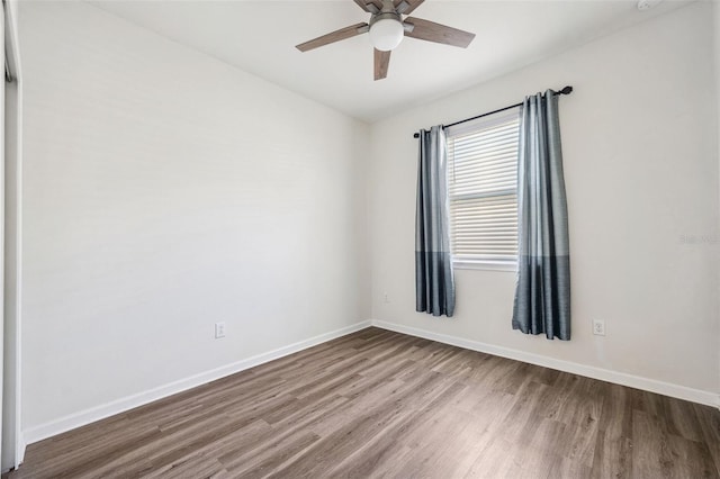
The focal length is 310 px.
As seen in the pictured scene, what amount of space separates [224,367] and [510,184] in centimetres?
302

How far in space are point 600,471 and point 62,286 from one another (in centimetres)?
308

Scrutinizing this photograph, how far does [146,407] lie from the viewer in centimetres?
213

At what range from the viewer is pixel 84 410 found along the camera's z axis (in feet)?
6.37

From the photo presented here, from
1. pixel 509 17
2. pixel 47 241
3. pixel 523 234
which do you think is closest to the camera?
pixel 47 241

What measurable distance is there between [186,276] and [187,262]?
0.34 feet

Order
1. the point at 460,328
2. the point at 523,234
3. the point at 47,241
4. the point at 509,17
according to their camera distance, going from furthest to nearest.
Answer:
1. the point at 460,328
2. the point at 523,234
3. the point at 509,17
4. the point at 47,241

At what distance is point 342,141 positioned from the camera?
148 inches

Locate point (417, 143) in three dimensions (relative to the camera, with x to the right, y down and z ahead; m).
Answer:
(0.67, -1.11, 3.61)

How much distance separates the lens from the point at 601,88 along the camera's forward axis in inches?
95.6

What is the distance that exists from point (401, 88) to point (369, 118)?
33.5 inches

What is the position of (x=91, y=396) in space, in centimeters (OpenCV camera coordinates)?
(-170, 100, 198)

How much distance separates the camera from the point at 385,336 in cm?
361

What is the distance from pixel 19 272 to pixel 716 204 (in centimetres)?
402

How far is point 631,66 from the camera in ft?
7.58

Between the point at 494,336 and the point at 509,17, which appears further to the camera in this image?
the point at 494,336

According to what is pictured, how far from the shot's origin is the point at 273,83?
3037 mm

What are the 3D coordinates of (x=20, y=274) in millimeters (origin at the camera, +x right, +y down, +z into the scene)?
(-1765, 184, 1621)

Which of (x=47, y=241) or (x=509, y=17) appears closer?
(x=47, y=241)

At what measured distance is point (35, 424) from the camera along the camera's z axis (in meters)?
1.78

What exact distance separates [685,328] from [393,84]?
9.92 feet

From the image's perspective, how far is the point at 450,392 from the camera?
228cm

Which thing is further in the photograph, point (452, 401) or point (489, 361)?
point (489, 361)
